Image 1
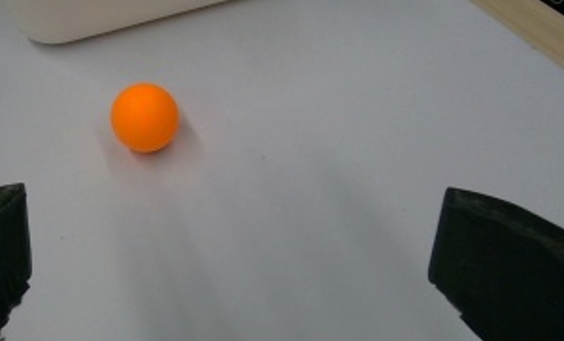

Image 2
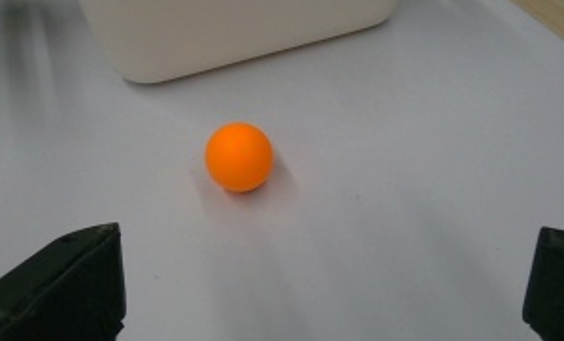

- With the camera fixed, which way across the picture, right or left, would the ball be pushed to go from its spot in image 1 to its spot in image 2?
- Right.
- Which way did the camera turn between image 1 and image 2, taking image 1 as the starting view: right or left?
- Left.
